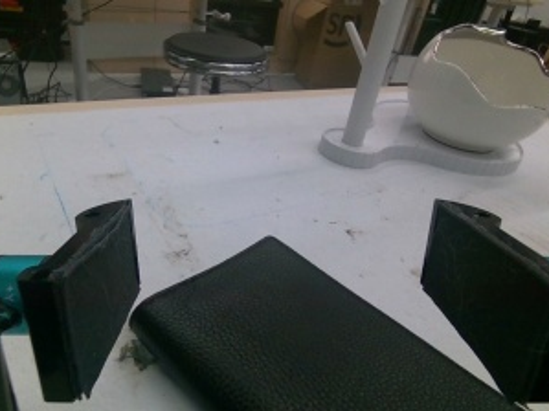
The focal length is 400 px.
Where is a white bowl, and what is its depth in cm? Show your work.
Position in the image: (470, 111)
Edge pixels: (420, 55), (536, 127)
Apparent size = sqrt((536 - 420)**2 + (127 - 55)**2) = 137 px
Real size ~ 12.6 cm
Distance from the camera = focal length * real size / apparent size = 400 * 12.6 / 137 = 36.8 cm
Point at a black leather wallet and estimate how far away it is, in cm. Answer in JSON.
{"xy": [307, 366], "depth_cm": 16.3}
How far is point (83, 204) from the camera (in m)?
0.265
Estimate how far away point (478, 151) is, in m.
0.401
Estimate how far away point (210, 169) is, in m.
0.326
